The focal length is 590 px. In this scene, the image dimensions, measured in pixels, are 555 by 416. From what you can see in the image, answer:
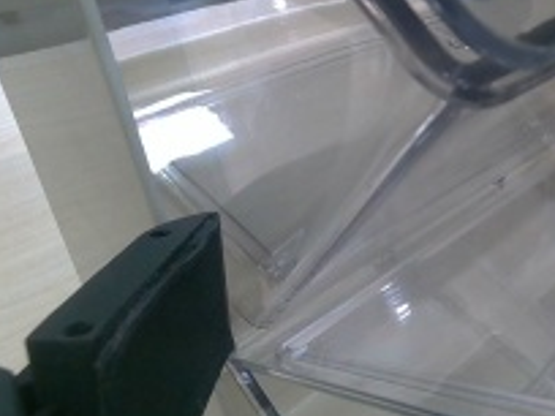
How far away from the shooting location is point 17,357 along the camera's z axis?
0.274 metres

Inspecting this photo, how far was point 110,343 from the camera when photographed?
70 millimetres

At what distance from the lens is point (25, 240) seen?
0.329m

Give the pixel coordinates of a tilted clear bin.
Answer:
[472,289]

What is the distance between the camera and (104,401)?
6.8cm

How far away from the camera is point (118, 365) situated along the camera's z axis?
0.069 m

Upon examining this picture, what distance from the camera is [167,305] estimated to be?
80 millimetres
